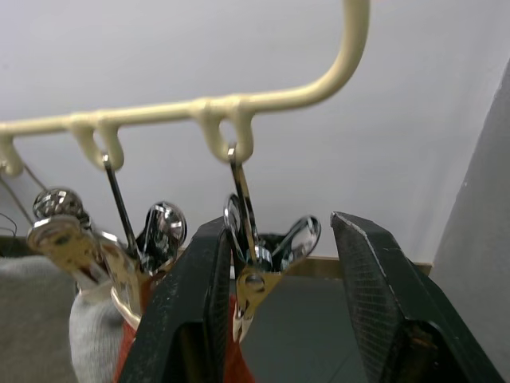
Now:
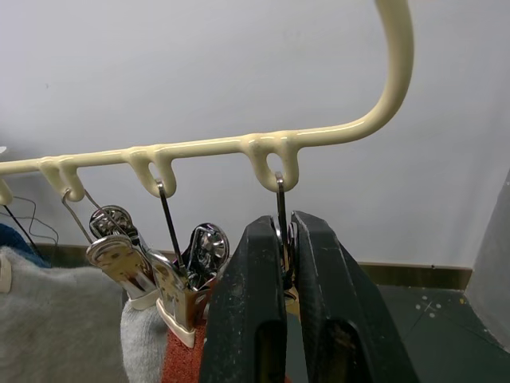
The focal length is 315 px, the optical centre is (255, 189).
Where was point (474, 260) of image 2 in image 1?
[434, 256]
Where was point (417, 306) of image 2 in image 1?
hidden
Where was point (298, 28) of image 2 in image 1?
[273, 22]
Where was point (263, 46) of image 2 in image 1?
[238, 38]
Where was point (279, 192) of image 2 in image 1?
moved
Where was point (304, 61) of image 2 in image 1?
[278, 55]
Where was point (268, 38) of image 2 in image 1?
[243, 31]
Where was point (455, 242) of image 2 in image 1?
[417, 238]
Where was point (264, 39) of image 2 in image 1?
[240, 31]
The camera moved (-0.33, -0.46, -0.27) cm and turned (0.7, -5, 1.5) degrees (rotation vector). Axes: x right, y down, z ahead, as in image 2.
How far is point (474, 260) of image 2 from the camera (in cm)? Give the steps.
Match in image 1: (434, 256)
Lens distortion: small
Corrected for the turn = (434, 256) rotated by (-0.7, 5, -1.5) degrees = (475, 259)
Parallax in x = 475 - 474 = 1 px, too small to triangulate
Depth ≈ 88.0 cm
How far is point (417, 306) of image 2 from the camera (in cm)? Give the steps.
Match in image 1: hidden, so can't triangulate
Depth ≈ 89.1 cm
